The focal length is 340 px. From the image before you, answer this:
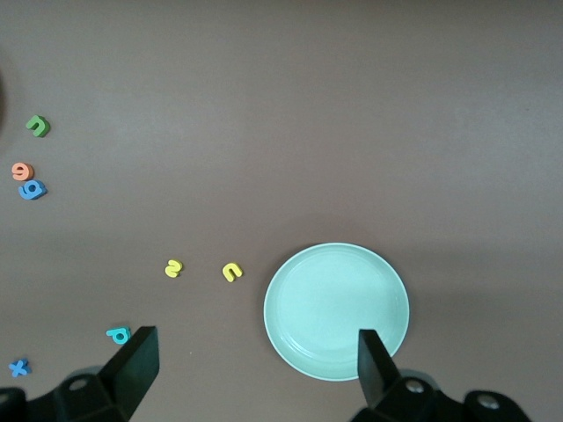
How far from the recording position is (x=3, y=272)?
0.514 m

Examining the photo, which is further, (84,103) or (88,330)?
(88,330)

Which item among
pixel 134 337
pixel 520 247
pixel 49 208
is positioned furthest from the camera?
pixel 49 208

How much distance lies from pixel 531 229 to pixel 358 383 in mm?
326

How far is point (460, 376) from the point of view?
1.604ft

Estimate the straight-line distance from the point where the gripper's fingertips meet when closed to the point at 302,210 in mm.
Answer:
321

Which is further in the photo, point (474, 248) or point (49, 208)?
point (49, 208)

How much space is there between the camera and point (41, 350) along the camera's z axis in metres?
0.525

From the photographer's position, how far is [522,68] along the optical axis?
43.9cm

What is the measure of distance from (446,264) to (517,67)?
0.275m

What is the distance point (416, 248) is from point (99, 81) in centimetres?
50.0

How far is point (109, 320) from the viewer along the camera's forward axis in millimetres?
513

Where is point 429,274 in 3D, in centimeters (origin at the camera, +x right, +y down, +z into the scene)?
(20.5, 8.7, 47.5)

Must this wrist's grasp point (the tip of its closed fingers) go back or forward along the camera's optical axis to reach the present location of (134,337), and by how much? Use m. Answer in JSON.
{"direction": "back", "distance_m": 0.027}

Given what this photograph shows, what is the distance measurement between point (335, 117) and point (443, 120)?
14.4cm

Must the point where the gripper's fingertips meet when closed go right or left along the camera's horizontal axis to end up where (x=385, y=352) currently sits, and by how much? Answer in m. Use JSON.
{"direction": "right", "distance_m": 0.048}

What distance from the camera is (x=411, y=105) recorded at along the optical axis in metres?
0.452

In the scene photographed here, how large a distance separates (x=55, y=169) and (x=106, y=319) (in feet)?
0.773

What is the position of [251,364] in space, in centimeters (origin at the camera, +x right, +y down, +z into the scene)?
(-4.9, 22.7, 50.7)

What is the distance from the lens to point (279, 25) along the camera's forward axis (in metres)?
0.451

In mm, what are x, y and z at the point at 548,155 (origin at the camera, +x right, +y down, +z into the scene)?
(353, -76, 449)

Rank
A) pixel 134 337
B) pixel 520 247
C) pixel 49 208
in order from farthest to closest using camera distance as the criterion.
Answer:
pixel 49 208 > pixel 520 247 > pixel 134 337

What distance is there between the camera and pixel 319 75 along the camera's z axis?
45.4 cm

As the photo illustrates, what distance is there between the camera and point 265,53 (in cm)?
45.5

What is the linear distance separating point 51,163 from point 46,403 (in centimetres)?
48.8

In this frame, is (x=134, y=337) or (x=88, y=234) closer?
(x=134, y=337)

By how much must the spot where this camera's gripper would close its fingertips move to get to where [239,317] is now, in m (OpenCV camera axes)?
(-0.054, 0.095, 0.336)
